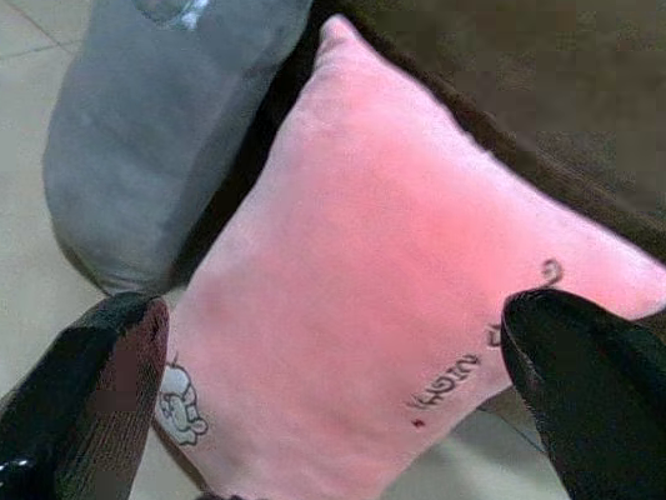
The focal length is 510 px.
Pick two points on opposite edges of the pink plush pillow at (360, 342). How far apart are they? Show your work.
True size: about 33.2 cm
Opposite edges: (243, 495), (499, 163)
Apparent size = sqrt((499 - 243)^2 + (495 - 163)^2) = 419 px
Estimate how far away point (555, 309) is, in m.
0.087
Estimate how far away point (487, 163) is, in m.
0.330
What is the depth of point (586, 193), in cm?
36.0
